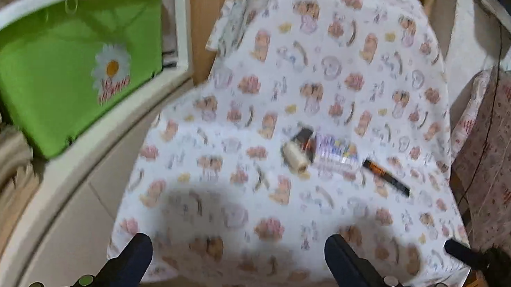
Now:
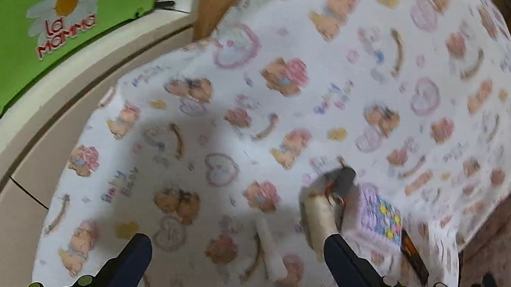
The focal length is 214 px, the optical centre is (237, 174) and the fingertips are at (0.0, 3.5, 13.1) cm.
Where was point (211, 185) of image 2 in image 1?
[227, 152]
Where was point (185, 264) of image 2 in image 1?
[219, 187]
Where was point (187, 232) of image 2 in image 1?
[218, 174]
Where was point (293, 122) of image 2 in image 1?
[263, 108]
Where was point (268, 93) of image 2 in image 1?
[245, 96]
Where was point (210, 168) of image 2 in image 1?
[225, 145]
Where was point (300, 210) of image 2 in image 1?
[282, 156]
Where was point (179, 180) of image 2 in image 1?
[209, 152]
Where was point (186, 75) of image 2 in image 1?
[203, 95]
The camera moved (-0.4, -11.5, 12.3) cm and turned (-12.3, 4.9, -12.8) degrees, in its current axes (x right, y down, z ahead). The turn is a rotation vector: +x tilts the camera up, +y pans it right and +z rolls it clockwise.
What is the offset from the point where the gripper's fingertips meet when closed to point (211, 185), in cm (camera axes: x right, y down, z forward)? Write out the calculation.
Match in image 1: (227, 152)
Lens distortion: small
Corrected for the turn = (227, 152) rotated by (12.3, -4.9, 12.8) degrees = (218, 100)
Shift in y = 100 - 185 = -85 px
Pixels from centre = 100 - 174 = -74 px
Depth = (focal length * move down - pixels from centre * move ahead) / shift = (214 * (-11.5) - (-74) * 12.3) / (-85) = (-2461 - (-910.2)) / (-85) = -1550.8 / (-85) = 18.2 cm
Right of the camera = (x - centre x) * depth / focal length = (211 - 237) * 18.2 / 214 = -2.2 cm
Down from the camera = (y - centre y) * depth / focal length = (185 - 174) * 18.2 / 214 = 0.9 cm
From the fingertips = (right, down, depth) - fingertips = (-2.2, 0.9, 18.2) - (0.0, 3.5, 13.1) = (-2.2, -2.6, 5.1) cm
Would closing now pinch that exact spot? no
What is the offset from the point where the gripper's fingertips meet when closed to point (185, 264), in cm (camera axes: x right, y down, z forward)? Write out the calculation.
Match in image 1: (219, 187)
Lens distortion: small
Corrected for the turn = (219, 187) rotated by (12.3, -4.9, 12.8) degrees = (203, 134)
Shift in y = 134 - 264 = -130 px
Pixels from centre = 134 - 174 = -40 px
Depth = (focal length * move down - pixels from centre * move ahead) / shift = (214 * (-11.5) - (-40) * 12.3) / (-130) = (-2461 - (-492)) / (-130) = -1969 / (-130) = 15.1 cm
Right of the camera ~ -4.0 cm
Down from the camera ~ 7.0 cm
From the fingertips = (right, down, depth) - fingertips = (-4.0, 7.0, 15.1) - (0.0, 3.5, 13.1) = (-4.0, 3.5, 2.0) cm
Would closing now pinch that exact spot? no
